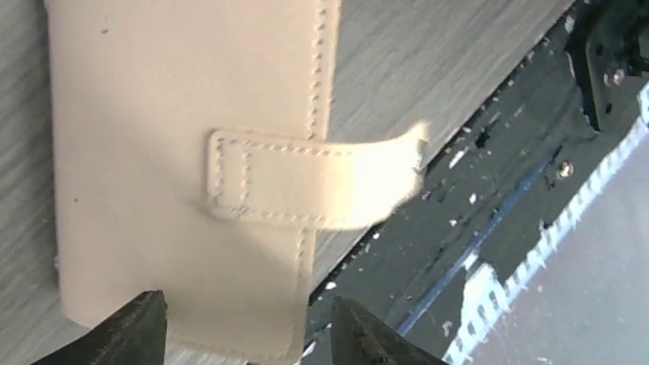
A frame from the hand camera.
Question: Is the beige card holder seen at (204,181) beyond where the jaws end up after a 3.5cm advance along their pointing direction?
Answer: Nope.

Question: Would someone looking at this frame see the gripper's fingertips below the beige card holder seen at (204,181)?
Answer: Yep.

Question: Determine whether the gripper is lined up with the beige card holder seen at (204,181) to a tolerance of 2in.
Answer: Yep.

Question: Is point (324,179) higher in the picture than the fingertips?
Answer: Yep.

